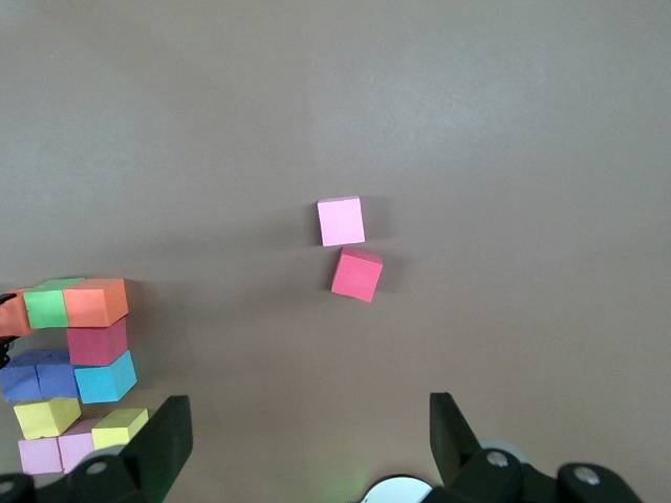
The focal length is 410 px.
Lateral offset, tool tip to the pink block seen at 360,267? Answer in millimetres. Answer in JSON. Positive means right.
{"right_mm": 46}

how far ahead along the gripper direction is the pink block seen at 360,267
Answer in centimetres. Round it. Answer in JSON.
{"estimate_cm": 42}

